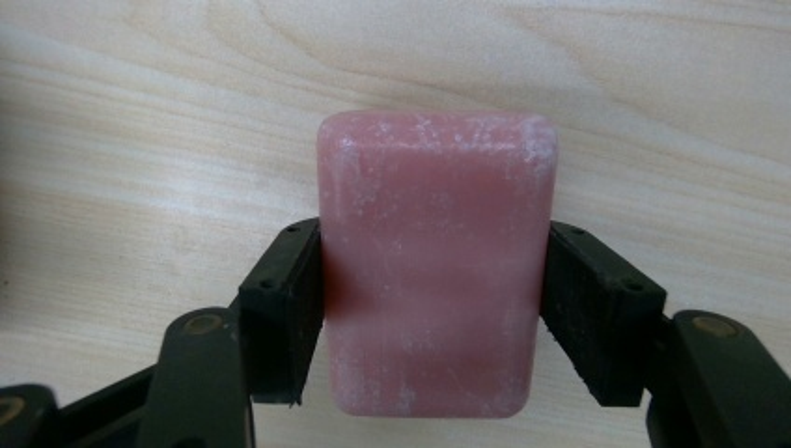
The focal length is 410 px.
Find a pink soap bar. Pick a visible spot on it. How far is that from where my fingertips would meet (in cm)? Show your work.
Where the fingertips would meet: at (426, 247), depth ≈ 11.2 cm
Pink soap bar: at (437, 178), depth ≈ 7.4 cm
Ahead = object depth − fingertip depth = 7.4 − 11.2 = -3.8 cm
Right of the fingertips ≈ -0.1 cm
Down from the fingertips ≈ -1.5 cm
Distance = √(ahead² + right² + down²) = √((-3.8)² + (-0.1)² + (-1.5)²) = 4.1 cm
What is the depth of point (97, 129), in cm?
11.9
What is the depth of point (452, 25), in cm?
10.6
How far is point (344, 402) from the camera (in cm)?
8.8
